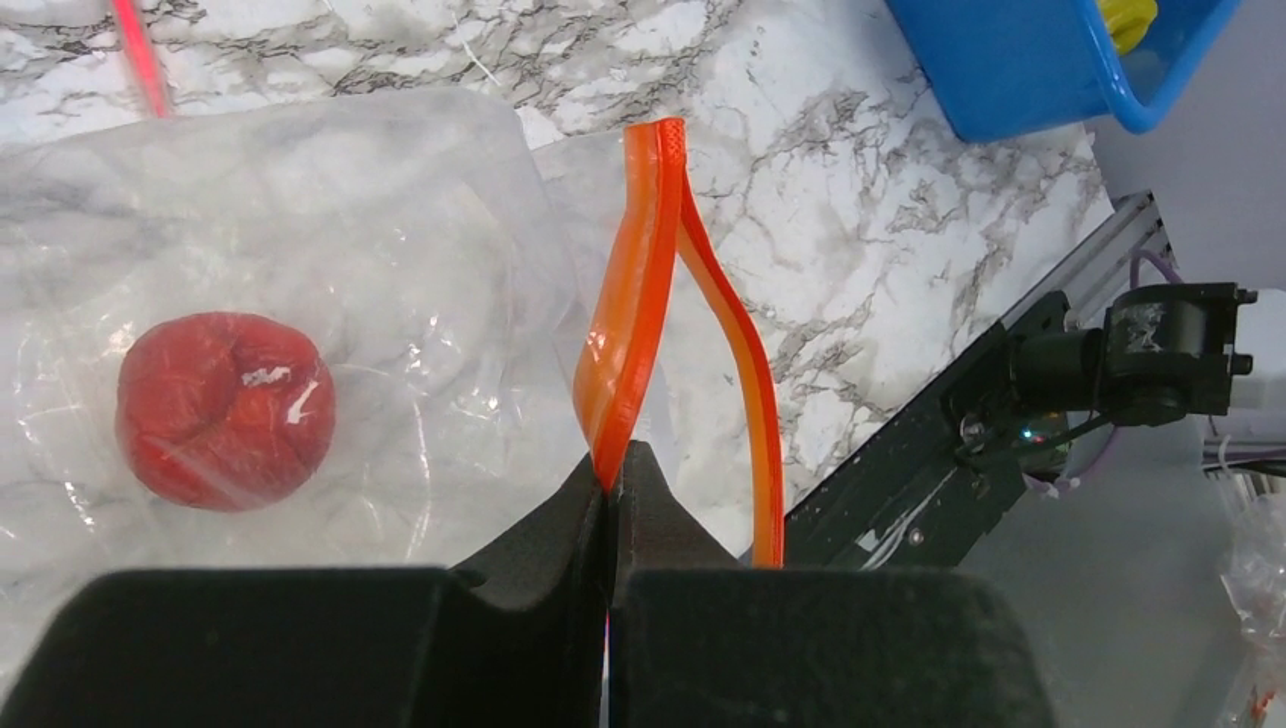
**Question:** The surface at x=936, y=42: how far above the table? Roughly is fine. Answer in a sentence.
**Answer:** Measured up from the table, the surface at x=936, y=42 is at 2 cm.

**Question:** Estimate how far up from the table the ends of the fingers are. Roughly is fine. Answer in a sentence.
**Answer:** To bring its tips level with the table, the hand must descend 17 cm.

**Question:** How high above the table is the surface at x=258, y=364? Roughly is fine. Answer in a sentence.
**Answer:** The surface at x=258, y=364 is 4 cm above the table.

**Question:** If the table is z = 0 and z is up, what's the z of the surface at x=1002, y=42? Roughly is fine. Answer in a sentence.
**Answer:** Relative to the table, the height of the surface at x=1002, y=42 is 7 cm.

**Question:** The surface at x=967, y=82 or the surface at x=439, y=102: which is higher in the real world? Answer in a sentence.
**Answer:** Of the surface at x=967, y=82 and the surface at x=439, y=102, the surface at x=967, y=82 is higher.

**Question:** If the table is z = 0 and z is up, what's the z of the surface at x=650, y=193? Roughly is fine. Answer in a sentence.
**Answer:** Measured up from the table, the surface at x=650, y=193 is at 19 cm.

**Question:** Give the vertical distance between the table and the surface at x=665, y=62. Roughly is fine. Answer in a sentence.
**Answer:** The surface at x=665, y=62 is 0 cm above the table.

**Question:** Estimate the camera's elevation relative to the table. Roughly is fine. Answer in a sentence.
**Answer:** The lens's height over the table is 31 cm.

